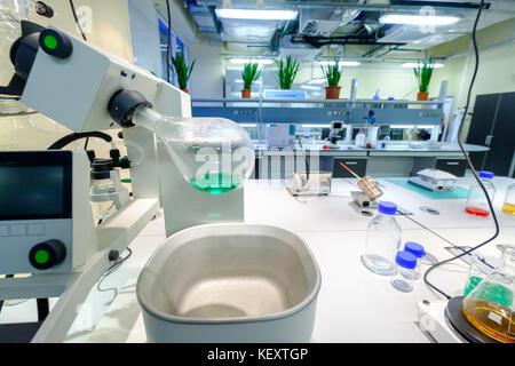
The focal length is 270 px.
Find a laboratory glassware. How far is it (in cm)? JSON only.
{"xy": [203, 149], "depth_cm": 39.1}
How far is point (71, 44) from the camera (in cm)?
27.7
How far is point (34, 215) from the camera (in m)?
0.303
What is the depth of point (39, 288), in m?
0.299
